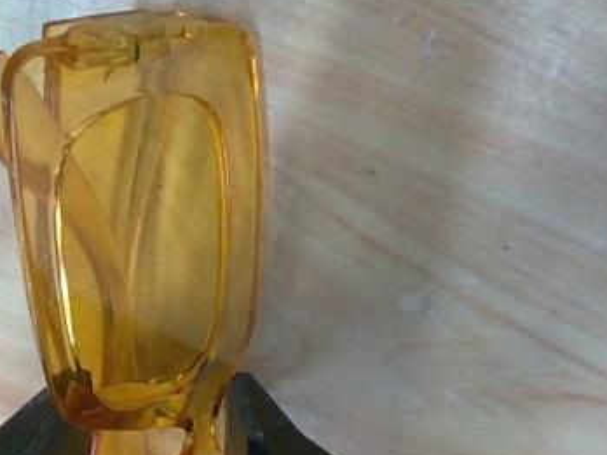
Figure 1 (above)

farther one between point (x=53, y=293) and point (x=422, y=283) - point (x=422, y=283)
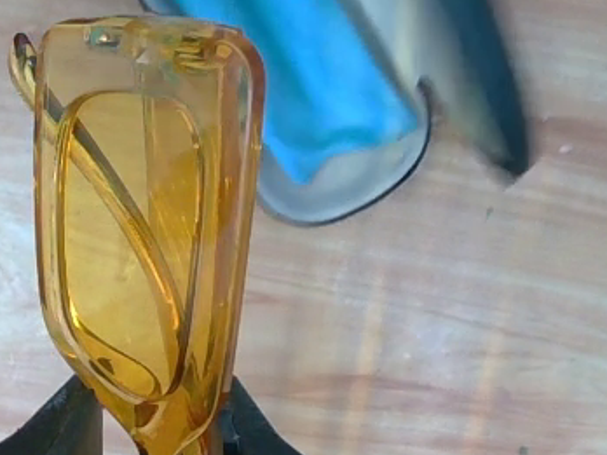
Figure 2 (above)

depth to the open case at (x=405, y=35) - 25 cm
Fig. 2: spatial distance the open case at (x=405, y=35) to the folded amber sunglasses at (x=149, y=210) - 15 cm
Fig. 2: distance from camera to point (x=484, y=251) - 25 cm
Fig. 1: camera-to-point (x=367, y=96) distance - 12 cm
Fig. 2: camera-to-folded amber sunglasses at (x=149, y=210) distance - 12 cm
